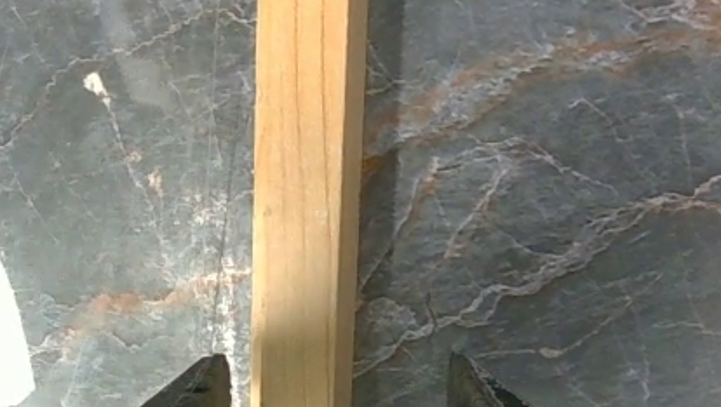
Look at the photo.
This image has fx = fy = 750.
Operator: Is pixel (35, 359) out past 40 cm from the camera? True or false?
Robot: false
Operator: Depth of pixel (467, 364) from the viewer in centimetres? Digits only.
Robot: 13.5
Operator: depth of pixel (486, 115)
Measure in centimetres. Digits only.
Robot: 14.6
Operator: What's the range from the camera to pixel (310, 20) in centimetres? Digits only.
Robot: 14.5
